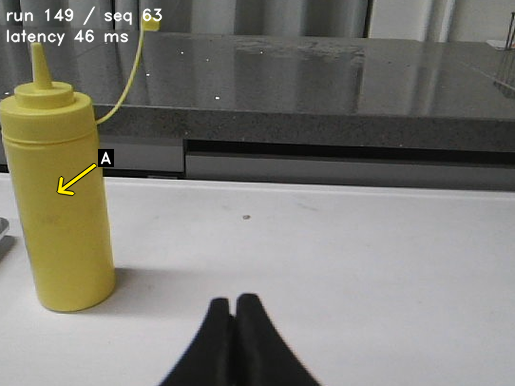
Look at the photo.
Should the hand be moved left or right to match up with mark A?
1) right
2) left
2) left
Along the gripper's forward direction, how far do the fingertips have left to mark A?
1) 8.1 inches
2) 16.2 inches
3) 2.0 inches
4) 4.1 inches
1) 8.1 inches
